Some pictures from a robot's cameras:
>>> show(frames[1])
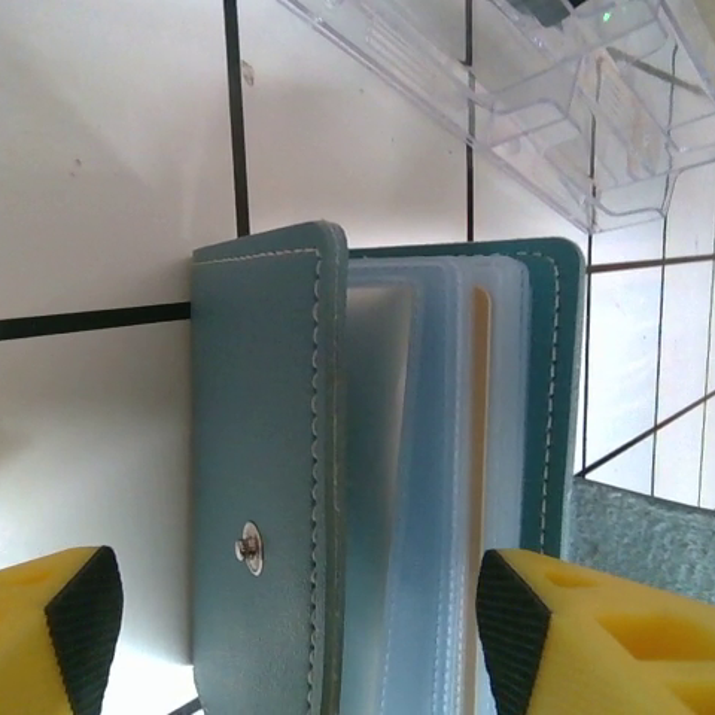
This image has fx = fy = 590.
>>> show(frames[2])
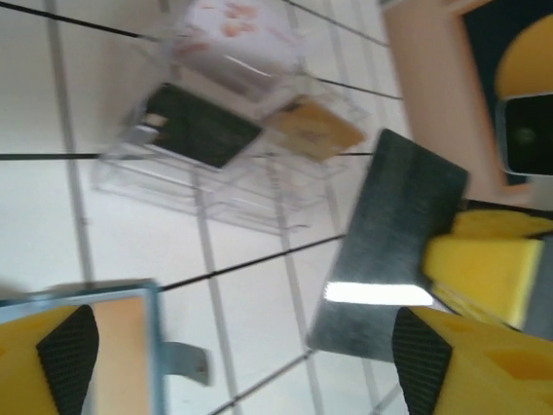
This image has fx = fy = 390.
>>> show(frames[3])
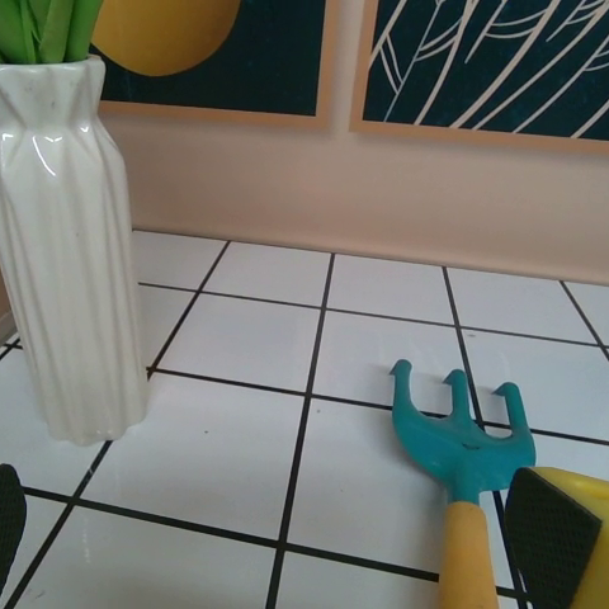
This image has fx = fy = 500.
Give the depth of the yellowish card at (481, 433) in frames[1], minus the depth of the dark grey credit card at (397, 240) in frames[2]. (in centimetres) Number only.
-4.6
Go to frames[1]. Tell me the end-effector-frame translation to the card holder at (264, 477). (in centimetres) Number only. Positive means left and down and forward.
[+0.6, -0.5, +1.9]
